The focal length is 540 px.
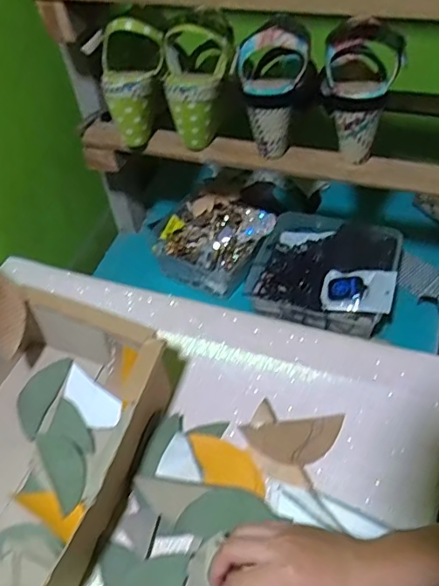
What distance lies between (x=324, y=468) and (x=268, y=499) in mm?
65

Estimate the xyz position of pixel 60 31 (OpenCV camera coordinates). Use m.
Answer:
(-0.185, -0.302, 0.646)

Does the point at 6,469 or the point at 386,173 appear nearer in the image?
the point at 6,469

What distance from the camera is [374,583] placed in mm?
355

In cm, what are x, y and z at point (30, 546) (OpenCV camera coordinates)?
(-17.4, 23.3, 47.4)

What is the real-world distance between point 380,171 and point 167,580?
1.634ft

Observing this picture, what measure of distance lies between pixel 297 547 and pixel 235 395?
0.801 feet

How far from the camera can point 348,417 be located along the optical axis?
0.569 metres

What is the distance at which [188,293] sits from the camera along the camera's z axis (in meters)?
0.868

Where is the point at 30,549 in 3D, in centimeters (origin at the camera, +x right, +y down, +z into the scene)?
(-17.3, 23.6, 47.3)

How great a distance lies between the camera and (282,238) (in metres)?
0.870

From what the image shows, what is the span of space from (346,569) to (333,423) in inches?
8.54

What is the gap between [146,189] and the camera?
107.7 cm

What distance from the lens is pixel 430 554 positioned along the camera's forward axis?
14.26 inches

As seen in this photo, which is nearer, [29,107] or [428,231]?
[29,107]

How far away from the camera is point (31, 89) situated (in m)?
0.739

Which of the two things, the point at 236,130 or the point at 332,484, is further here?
the point at 236,130

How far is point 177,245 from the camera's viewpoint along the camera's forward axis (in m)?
0.848

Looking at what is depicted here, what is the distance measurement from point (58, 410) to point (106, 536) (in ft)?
0.502

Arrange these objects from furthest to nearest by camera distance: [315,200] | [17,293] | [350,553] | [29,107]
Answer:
[315,200] > [29,107] > [17,293] > [350,553]

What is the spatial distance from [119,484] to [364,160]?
1.493ft

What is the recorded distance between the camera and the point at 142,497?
1.678ft

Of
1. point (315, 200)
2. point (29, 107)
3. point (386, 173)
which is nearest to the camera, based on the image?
point (386, 173)
